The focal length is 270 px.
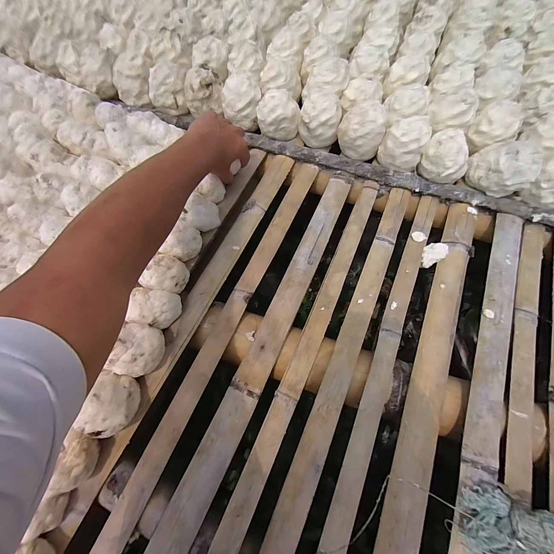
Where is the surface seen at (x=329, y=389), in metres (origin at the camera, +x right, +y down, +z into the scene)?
(0.072, 0.155, 0.370)

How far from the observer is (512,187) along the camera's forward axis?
450 mm

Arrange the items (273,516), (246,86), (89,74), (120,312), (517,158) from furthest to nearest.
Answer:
(89,74) → (246,86) → (517,158) → (273,516) → (120,312)

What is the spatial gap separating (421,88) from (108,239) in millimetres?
593

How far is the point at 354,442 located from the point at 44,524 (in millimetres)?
365

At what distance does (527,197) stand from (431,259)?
0.211 m

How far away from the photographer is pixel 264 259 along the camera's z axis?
468 mm

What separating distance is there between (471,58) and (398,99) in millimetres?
196

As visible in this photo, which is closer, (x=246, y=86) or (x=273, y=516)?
(x=273, y=516)

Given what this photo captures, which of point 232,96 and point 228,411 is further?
point 232,96

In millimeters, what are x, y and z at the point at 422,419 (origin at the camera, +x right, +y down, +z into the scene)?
(192, 188, 356)

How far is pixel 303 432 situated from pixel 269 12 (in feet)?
2.806

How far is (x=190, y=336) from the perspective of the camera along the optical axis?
417mm

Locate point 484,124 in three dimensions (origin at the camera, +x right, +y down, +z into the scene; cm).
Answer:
(37.5, -27.6, 48.7)

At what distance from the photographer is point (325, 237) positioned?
0.483 meters

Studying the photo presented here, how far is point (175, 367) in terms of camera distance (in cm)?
39.9

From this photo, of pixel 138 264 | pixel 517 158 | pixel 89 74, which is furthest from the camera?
pixel 89 74

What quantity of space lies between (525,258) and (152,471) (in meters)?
0.654

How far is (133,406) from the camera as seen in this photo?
0.346 m

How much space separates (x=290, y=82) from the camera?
0.558 metres

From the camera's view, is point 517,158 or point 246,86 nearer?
point 517,158

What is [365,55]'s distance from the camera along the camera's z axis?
1.748 ft

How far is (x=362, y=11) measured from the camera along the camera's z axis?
0.659 m
